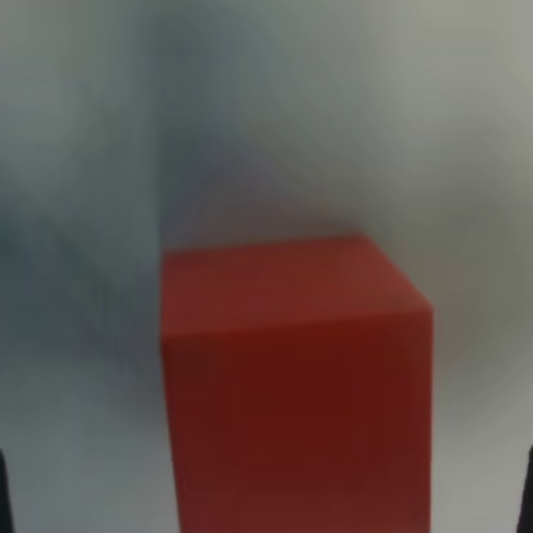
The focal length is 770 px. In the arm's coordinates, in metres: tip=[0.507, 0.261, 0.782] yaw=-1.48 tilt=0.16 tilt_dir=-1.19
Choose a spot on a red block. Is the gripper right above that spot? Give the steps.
Red block: at (297, 394)
Where the gripper would land: (275, 471)
Gap right in the image: about 0.002 m
Gap up in the image: about 0.015 m
Image right, in the arm's axes = (cos(yaw), sin(yaw)) = (cos(-1.48), sin(-1.48)) = (0.091, -0.996)
Image up, in the arm's axes = (-sin(yaw), cos(yaw)) = (0.996, 0.091)
Move = gap right * image right + gap up * image up = 0.002 * (0.091, -0.996) + 0.015 * (0.996, 0.091) = (0.015, -0.001) m
New position = tip + move = (0.507, 0.261) + (0.015, -0.001) = (0.522, 0.260) m
Distance to move = sqrt(0.015^2 + (-0.001)^2) = 0.015 m
Lined up (within 0.02 m)? 0.015 < 0.02, so yes
